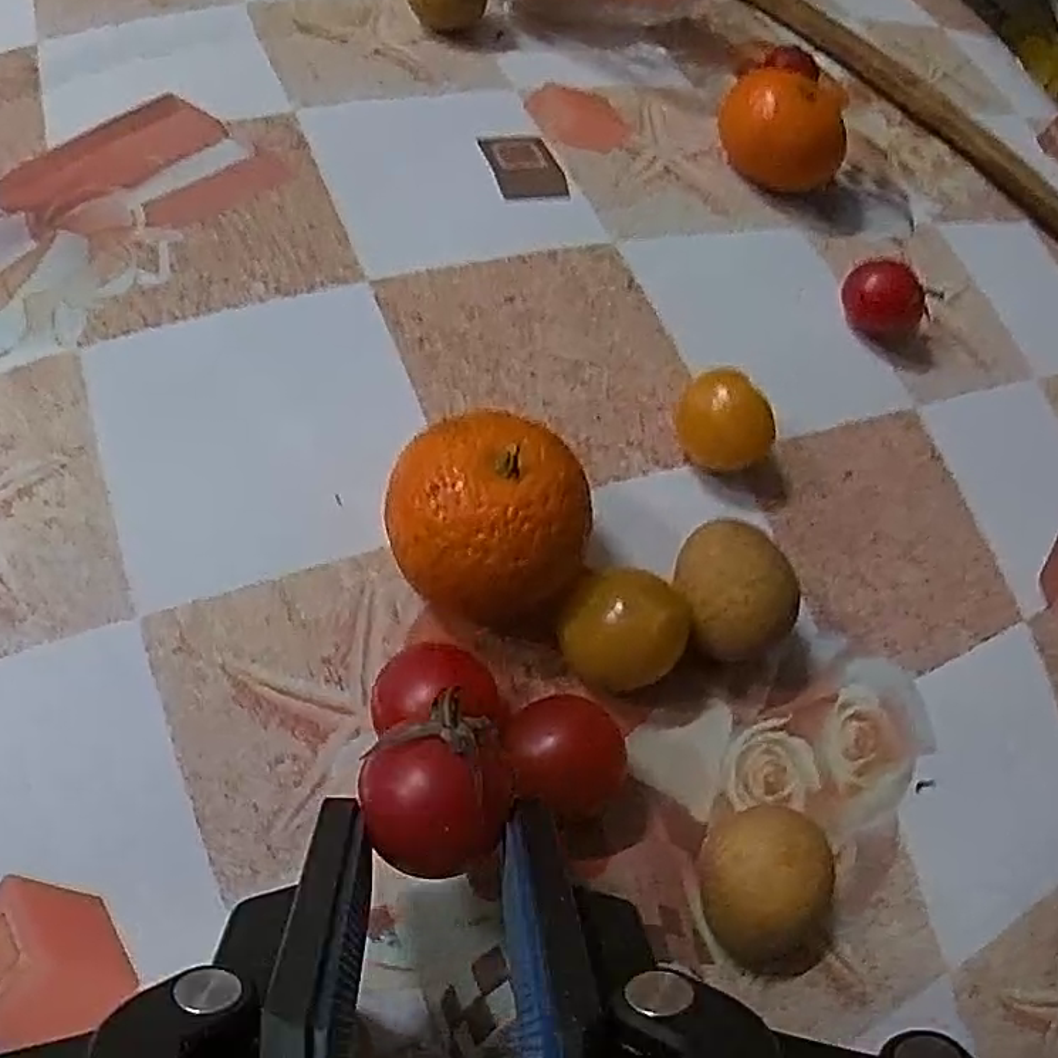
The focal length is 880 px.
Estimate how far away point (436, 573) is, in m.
0.145
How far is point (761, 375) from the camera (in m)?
0.198
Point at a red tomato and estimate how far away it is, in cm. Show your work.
Position in the image: (567, 747)
Endpoints: (549, 695), (586, 817)
Apparent size = √((586 - 549)² + (817 - 695)²) = 127 px
Real size ≈ 2.2 cm
Distance from the camera = focal length × real size / apparent size = 880 × 2.2 / 127 = 15.2 cm
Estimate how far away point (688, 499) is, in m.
0.182
